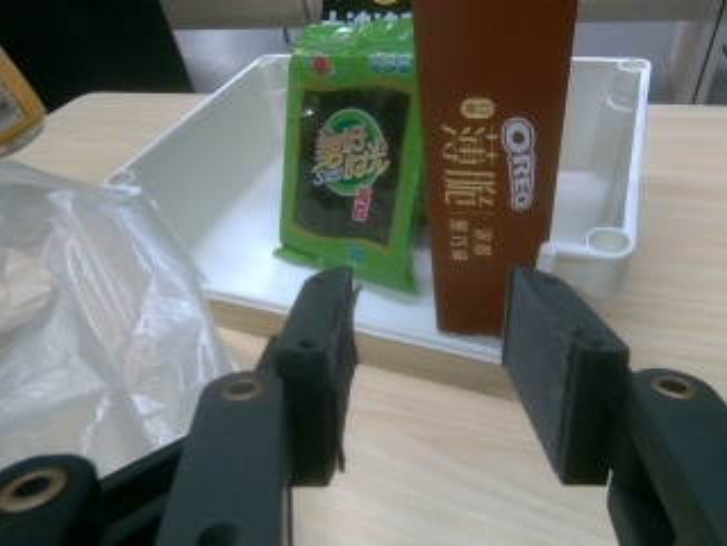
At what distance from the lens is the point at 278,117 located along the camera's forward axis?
0.43 metres

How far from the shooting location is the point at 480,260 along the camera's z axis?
228 mm

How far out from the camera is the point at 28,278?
1.167ft

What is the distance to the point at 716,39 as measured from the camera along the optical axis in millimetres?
1262

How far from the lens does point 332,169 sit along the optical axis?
0.31 m

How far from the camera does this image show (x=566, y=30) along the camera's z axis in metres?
0.15

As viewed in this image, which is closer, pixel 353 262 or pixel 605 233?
pixel 605 233

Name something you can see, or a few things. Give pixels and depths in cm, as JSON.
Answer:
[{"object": "white tray", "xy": [235, 171], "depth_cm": 39.8}]

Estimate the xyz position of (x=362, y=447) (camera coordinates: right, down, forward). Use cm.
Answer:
(0.0, 8.4, 23.9)

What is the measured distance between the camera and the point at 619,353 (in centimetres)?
6.9

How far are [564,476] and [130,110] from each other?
64.7 cm

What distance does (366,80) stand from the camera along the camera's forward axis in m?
0.28

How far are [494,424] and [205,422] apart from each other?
7.78 inches

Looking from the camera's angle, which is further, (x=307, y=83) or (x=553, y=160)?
(x=307, y=83)

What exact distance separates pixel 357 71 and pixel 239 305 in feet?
0.50

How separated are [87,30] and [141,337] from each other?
59.02 inches

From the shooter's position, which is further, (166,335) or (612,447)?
(166,335)

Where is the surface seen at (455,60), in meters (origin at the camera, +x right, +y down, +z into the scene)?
(0.032, -0.074, 0.170)
